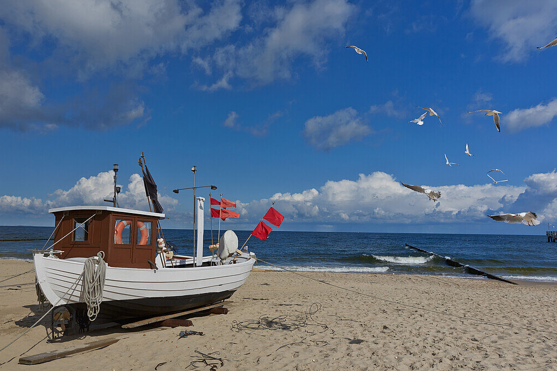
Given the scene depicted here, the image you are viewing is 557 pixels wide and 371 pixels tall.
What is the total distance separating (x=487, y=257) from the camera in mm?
39081

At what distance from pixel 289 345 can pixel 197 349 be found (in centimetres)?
172

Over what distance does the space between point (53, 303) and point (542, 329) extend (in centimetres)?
1063

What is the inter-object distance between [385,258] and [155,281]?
30379 millimetres

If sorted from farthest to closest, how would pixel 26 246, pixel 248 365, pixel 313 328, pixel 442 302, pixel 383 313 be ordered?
pixel 26 246, pixel 442 302, pixel 383 313, pixel 313 328, pixel 248 365

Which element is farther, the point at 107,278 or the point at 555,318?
the point at 555,318

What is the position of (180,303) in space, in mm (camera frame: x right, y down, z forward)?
(-2310, 2794, 7985)

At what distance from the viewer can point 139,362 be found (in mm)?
5684

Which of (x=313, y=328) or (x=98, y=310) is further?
(x=313, y=328)

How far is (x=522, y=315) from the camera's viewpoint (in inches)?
382

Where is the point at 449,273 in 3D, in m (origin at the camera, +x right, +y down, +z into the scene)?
(12.20, 6.35, 24.79)

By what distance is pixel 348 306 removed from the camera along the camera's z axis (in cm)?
1032

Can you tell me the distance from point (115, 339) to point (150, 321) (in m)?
0.87

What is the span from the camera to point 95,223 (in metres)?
7.17

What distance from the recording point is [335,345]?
6.44m

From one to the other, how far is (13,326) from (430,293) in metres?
13.9

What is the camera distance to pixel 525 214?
6475mm

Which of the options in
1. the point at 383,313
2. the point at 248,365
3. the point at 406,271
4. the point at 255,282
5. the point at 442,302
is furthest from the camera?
the point at 406,271

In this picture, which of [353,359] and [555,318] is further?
[555,318]

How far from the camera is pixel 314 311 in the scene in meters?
9.46

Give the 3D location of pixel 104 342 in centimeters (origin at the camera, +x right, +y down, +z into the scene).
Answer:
(-343, 309, 660)

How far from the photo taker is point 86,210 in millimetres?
7229

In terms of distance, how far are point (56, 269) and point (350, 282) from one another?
13747mm
